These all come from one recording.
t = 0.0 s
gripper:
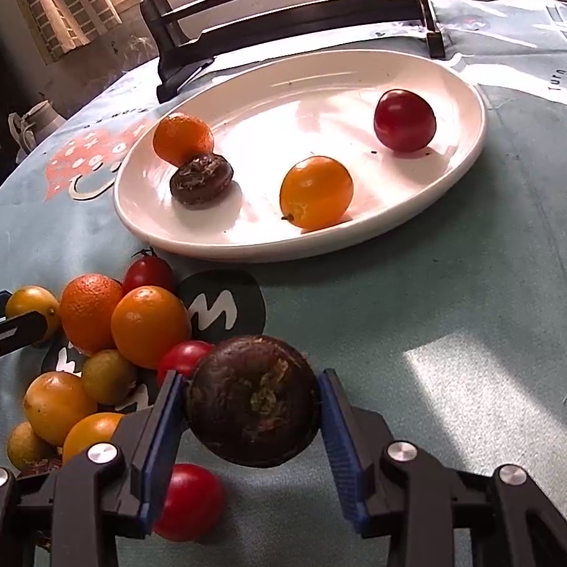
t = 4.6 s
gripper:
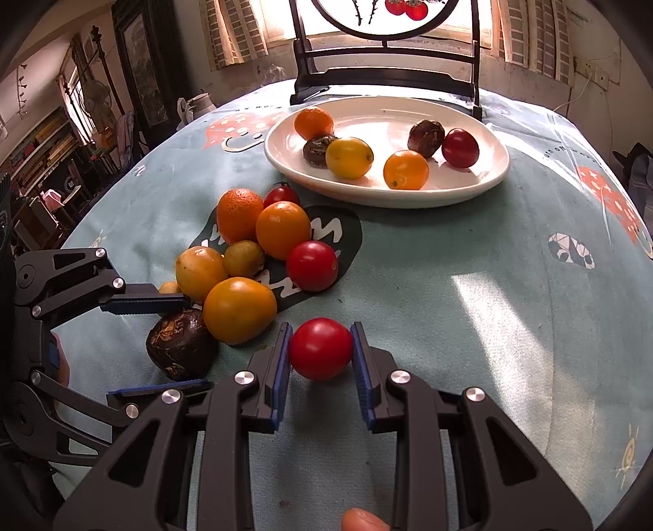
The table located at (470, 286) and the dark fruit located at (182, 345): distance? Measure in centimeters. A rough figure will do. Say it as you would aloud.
seventeen centimetres
